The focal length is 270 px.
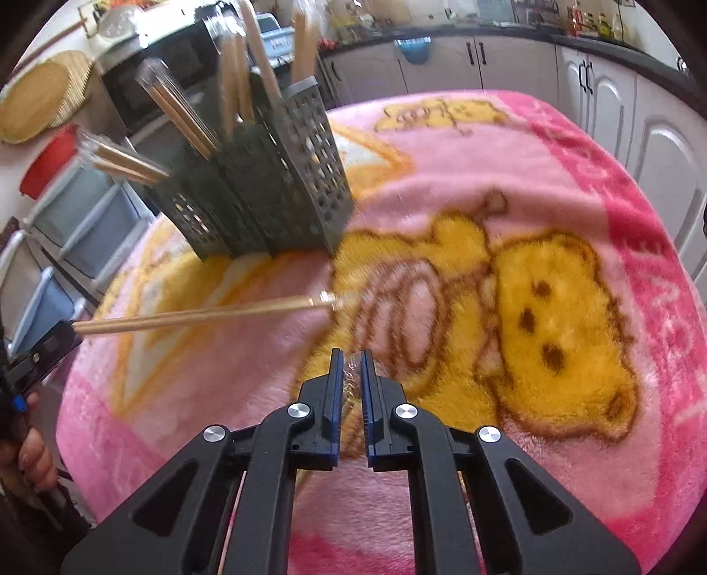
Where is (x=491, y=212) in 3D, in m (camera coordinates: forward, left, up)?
(0.180, -0.106, 0.059)

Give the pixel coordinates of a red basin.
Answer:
[49, 155]

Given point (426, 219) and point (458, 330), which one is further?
point (426, 219)

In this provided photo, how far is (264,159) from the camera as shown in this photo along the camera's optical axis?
0.150 meters

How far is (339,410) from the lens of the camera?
0.270 feet

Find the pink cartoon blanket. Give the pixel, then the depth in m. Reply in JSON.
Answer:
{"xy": [553, 177], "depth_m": 0.186}

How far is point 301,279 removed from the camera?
0.200 meters

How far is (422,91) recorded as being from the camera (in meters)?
1.101

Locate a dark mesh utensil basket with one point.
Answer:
(265,186)

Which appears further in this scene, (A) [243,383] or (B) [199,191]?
(B) [199,191]

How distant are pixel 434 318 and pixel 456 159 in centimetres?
18.8

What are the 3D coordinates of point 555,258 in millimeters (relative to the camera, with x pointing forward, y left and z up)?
(142, -136, 22)

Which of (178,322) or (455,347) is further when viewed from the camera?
(178,322)

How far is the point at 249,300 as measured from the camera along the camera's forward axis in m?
0.204

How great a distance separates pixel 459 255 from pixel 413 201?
2.80 inches

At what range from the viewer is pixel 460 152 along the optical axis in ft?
0.811

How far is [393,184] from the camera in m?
0.238

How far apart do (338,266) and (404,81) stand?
1.428 m

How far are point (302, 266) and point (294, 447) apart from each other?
6.15 inches

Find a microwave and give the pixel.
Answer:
(190,60)

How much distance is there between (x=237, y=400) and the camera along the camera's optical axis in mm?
151
